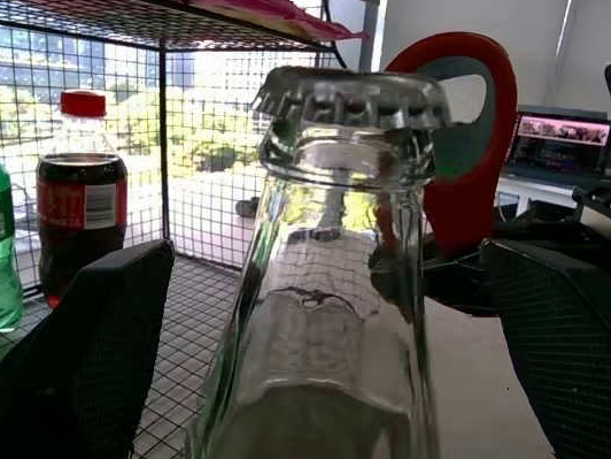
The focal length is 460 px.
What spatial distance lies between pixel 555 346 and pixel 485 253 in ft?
0.11

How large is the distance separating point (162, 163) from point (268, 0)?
10.83 inches

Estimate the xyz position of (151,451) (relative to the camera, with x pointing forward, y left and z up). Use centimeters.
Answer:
(21.4, 7.4, -10.7)

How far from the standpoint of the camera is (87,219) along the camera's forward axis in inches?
11.91

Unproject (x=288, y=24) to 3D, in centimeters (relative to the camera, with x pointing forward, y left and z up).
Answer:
(25.4, 0.9, 11.7)

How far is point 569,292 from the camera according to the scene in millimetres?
73

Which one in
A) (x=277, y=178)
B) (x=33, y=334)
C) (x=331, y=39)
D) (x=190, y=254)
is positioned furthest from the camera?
(x=190, y=254)

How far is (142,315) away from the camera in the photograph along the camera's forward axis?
0.08 meters

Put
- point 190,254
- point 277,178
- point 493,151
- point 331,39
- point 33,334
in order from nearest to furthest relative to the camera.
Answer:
point 33,334
point 277,178
point 493,151
point 331,39
point 190,254

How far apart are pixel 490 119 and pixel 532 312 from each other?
66mm

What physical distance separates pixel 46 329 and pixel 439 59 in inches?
4.52

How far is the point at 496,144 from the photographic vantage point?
0.13 m

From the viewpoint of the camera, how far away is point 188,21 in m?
0.25

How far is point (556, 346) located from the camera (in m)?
0.07

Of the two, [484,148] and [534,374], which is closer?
[534,374]

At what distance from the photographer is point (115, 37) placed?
0.36m

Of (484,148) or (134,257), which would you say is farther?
(484,148)

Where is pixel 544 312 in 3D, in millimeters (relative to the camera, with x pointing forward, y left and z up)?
(79, -41, -14)

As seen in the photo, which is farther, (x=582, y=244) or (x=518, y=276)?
(x=582, y=244)

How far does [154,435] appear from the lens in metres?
0.23

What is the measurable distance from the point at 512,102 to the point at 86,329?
0.12m

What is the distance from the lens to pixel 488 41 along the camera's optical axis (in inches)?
4.83

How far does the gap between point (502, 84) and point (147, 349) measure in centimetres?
11.2
